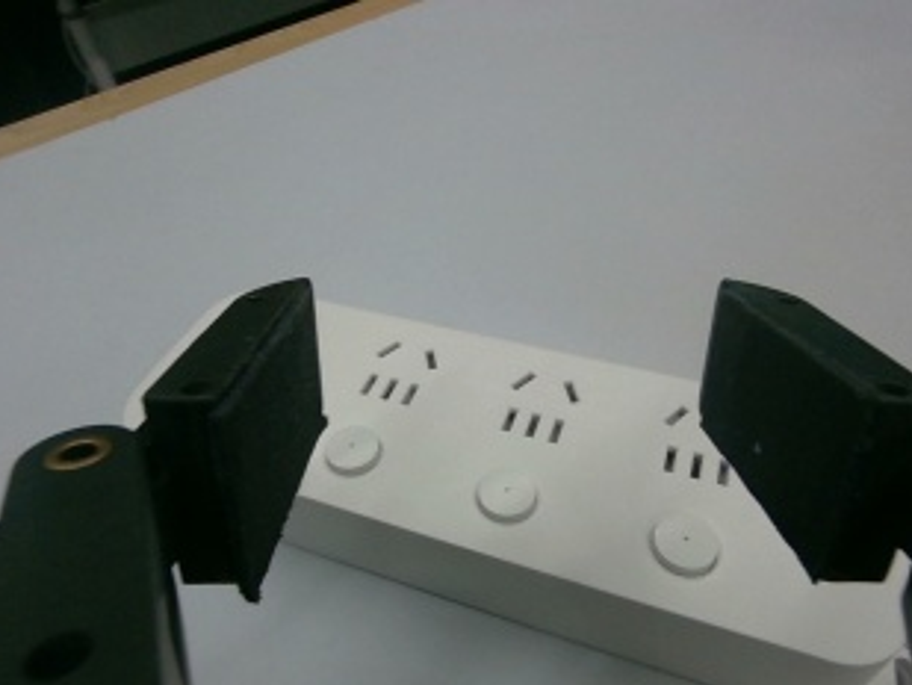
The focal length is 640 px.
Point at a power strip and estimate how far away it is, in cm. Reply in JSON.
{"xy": [523, 482], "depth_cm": 16.0}
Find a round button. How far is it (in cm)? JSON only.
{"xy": [683, 538], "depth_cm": 14.7}
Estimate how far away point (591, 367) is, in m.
0.19
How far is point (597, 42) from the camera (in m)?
0.43
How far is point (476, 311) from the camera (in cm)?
25.2
